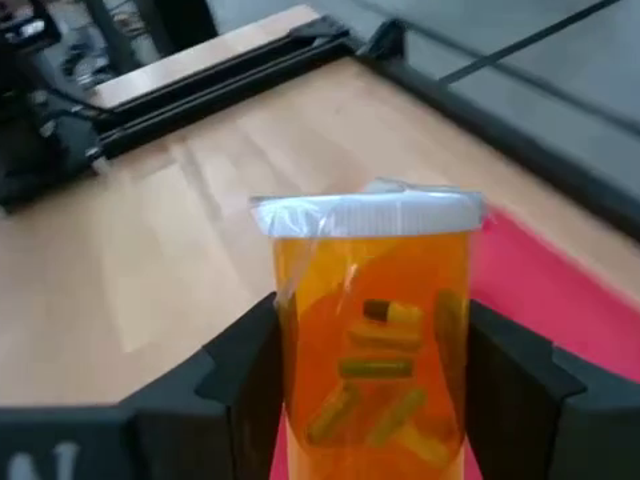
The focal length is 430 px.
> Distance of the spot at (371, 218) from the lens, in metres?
0.078 metres
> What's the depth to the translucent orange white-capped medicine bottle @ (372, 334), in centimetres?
8.1 centimetres
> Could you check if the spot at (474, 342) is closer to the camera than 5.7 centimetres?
no
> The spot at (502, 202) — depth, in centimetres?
34.0 centimetres
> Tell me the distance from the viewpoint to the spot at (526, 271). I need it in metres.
0.255 metres
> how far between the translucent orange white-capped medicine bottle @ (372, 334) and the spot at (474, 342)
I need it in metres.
0.022 metres
